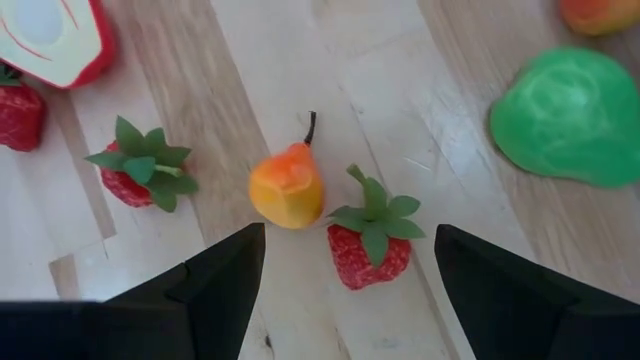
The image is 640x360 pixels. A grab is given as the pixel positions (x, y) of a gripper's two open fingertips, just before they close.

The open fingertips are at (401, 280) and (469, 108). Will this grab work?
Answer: No

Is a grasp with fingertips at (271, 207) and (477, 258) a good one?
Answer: No

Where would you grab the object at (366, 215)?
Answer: [[359, 300], [384, 162]]

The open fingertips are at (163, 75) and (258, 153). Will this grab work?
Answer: No

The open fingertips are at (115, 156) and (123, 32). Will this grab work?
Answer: No

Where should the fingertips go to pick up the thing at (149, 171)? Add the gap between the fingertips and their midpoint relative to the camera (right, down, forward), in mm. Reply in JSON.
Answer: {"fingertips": [[157, 234], [170, 105]], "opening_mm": 60, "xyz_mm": [-73, -5, 150]}

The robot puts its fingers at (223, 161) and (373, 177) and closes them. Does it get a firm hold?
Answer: No

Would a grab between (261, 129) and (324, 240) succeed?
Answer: No

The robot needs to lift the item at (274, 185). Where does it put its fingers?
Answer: [[286, 247], [298, 120]]

